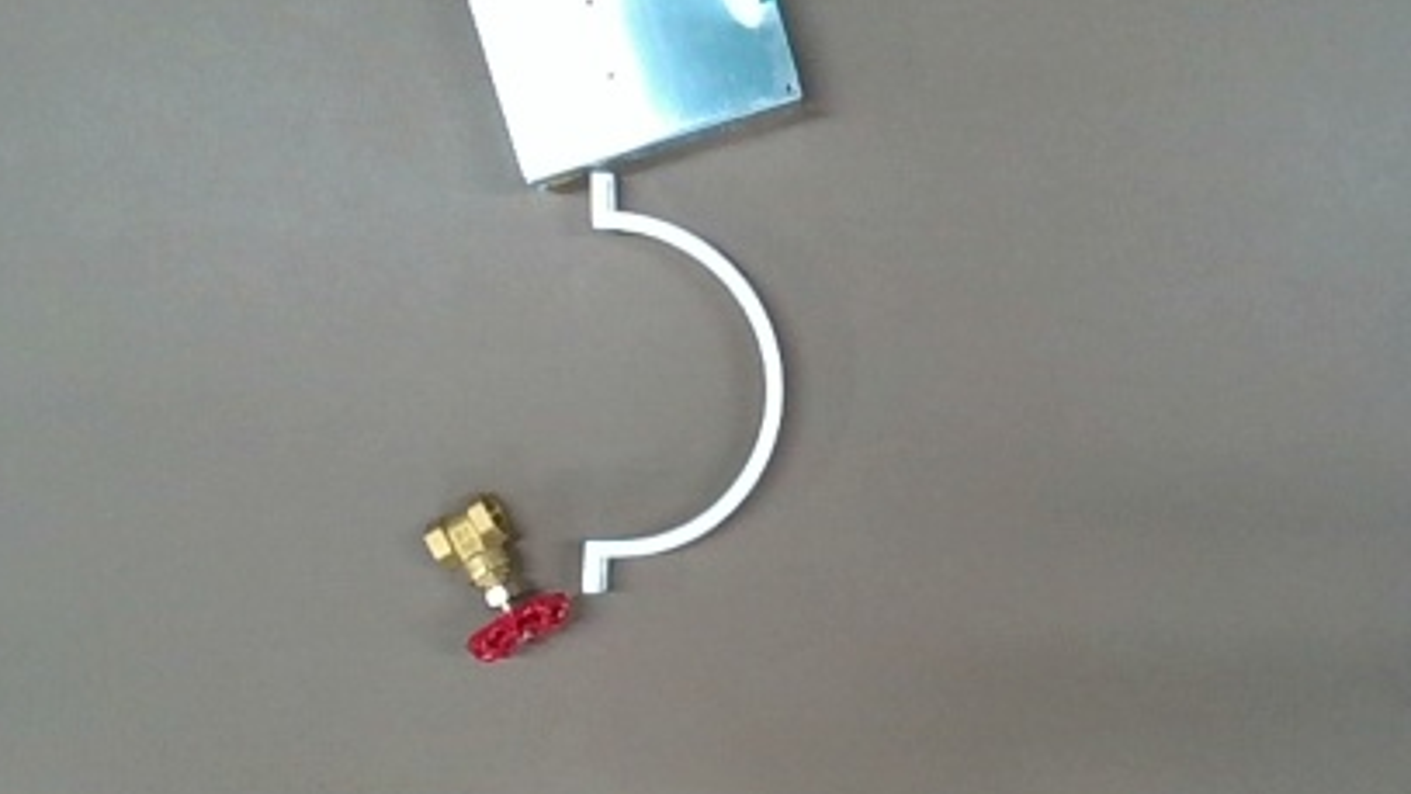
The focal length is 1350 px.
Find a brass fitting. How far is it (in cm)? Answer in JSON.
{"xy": [473, 542], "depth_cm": 64.1}
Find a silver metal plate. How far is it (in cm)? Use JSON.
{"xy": [632, 26], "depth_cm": 59.0}
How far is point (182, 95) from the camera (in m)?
0.638
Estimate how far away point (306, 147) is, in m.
0.640
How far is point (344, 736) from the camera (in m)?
0.679
